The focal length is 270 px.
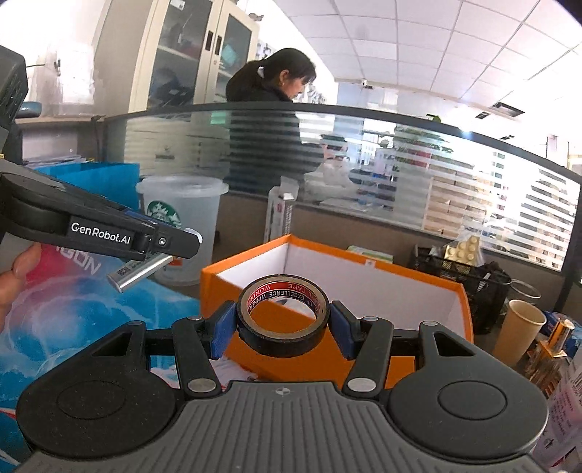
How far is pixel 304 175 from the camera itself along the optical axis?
564mm

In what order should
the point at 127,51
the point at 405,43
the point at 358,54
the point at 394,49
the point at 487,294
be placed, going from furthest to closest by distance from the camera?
the point at 358,54 > the point at 394,49 > the point at 405,43 > the point at 127,51 > the point at 487,294

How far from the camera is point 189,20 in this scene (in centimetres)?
85.0

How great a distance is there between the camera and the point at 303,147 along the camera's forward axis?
0.55 metres

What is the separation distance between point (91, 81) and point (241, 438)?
1252 millimetres

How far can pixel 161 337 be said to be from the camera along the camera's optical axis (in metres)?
0.08

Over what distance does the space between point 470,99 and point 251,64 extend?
4.45 m

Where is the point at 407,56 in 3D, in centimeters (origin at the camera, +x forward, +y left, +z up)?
(268.0, -167.8, 244.8)

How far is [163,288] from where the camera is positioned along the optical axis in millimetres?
426

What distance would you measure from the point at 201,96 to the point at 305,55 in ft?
1.67

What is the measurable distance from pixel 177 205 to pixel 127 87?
29.25 inches

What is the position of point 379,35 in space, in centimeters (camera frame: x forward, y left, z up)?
(232.3, -116.1, 240.7)

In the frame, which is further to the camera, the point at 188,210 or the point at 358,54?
the point at 358,54

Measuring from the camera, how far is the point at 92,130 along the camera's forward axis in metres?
0.88

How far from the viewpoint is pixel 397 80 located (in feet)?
12.07

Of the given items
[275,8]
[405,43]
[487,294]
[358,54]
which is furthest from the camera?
[358,54]

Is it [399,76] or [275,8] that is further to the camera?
[399,76]

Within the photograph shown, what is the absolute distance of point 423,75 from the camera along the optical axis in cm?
311.7

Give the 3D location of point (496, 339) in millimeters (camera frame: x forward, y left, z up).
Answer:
(355, -394, -177)

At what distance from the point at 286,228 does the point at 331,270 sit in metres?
0.15

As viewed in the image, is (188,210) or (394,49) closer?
(188,210)

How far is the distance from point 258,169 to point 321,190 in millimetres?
152

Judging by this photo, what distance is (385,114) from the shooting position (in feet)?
1.51
